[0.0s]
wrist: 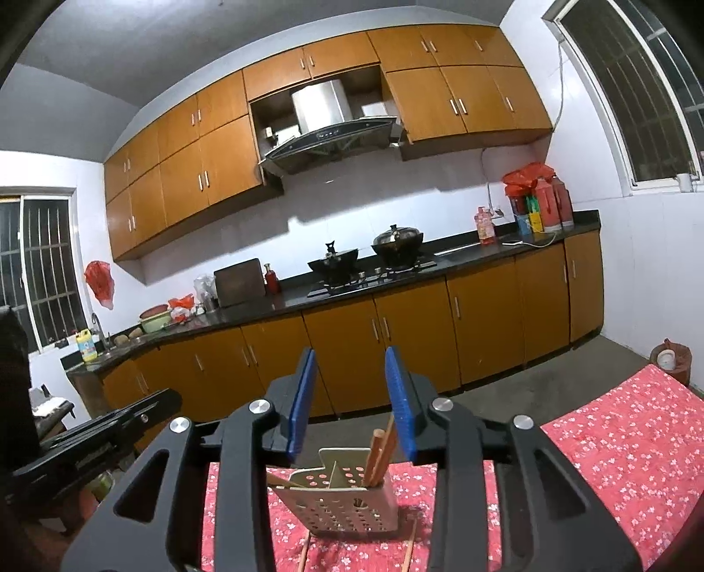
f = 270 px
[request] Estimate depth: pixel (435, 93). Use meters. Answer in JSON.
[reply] {"answer_m": 1.3}
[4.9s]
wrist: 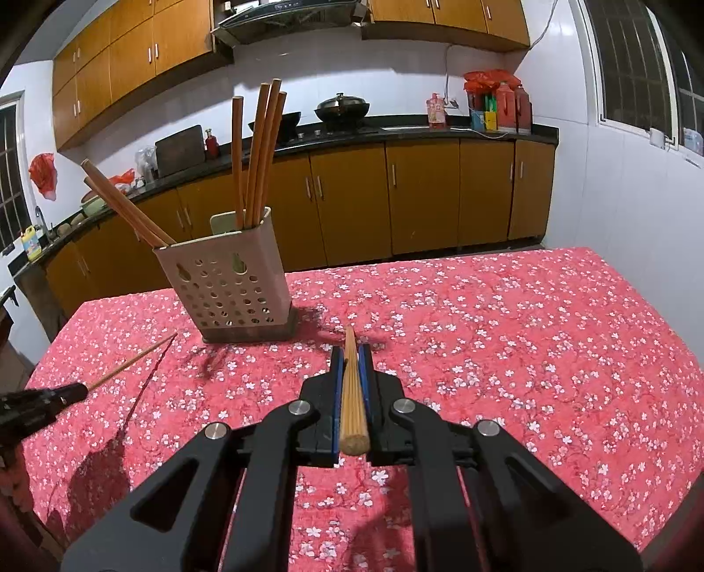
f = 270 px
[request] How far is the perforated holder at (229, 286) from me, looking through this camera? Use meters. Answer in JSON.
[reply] {"answer_m": 0.3}
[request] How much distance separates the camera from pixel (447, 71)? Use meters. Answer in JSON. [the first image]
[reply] {"answer_m": 1.3}
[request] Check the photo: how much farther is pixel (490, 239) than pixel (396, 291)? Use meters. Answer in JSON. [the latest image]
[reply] {"answer_m": 1.2}
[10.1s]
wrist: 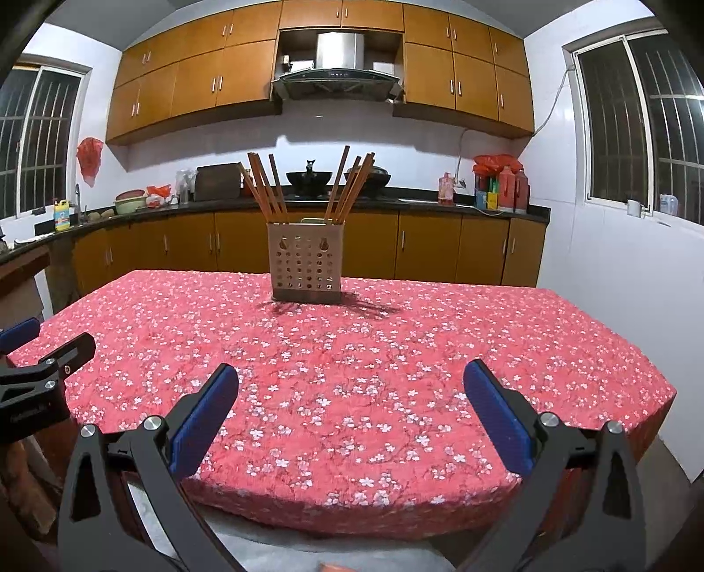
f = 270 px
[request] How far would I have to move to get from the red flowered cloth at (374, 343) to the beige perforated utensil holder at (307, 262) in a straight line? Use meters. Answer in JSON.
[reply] {"answer_m": 0.2}
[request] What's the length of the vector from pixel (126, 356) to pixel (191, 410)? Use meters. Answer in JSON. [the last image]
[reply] {"answer_m": 0.3}
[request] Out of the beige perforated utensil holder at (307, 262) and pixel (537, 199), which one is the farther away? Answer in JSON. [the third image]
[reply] {"answer": "pixel (537, 199)"}
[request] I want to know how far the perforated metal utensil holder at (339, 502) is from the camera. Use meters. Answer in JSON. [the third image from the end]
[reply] {"answer_m": 0.2}
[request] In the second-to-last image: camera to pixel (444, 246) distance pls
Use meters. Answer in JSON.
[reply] {"answer_m": 1.6}
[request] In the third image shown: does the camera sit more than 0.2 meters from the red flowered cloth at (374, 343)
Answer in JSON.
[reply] {"answer": true}
